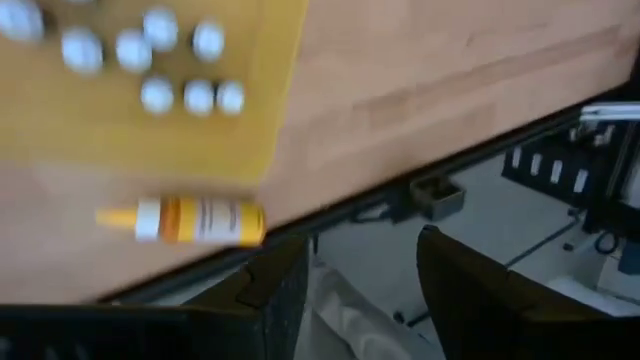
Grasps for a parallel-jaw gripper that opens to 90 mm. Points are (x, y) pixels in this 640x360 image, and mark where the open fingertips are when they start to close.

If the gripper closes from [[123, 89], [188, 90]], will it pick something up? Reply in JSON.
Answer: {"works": false, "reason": "blocked"}

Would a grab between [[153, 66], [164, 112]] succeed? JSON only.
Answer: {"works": true}

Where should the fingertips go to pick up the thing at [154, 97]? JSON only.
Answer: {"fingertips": [[152, 128], [162, 49]]}

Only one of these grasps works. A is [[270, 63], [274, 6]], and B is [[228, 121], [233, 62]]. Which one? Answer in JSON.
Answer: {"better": "B", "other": "misses"}

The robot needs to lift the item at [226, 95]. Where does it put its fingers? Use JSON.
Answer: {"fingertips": [[205, 67], [208, 114]]}

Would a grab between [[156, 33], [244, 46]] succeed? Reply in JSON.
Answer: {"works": true}

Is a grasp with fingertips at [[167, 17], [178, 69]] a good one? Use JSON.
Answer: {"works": false, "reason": "slips"}

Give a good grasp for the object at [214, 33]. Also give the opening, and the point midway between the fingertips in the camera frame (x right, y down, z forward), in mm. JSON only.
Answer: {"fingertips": [[172, 37], [230, 43]], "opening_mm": 37, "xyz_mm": [-81, -97, 217]}

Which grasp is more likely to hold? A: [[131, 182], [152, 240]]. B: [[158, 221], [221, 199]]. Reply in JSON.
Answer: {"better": "A", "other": "too_narrow"}

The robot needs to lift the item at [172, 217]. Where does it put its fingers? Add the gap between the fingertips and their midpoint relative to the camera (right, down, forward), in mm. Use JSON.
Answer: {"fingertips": [[132, 238], [214, 179]], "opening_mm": 77, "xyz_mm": [-118, 20, 256]}

